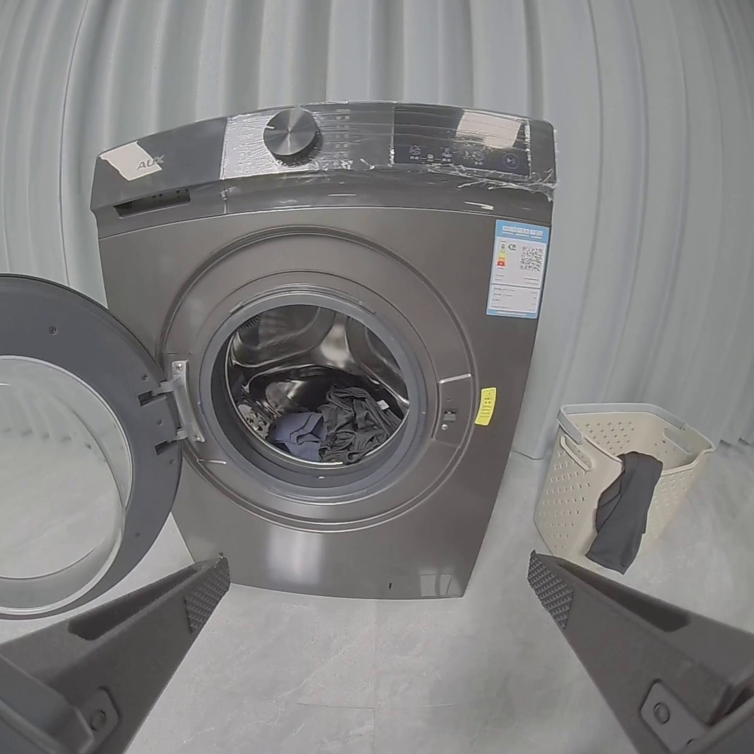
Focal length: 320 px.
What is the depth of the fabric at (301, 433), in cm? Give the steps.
True size ≈ 10.7 cm
Opposite edges: (272, 426), (323, 439)
Apparent size = √((323 − 272)² + (439 − 426)²) = 53 px
Depth = focal length × true size ÷ apparent size = 320 × 10.7 ÷ 53 = 64.6 cm
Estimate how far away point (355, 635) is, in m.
0.55
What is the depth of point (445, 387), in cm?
41.0
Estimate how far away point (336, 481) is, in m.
0.51
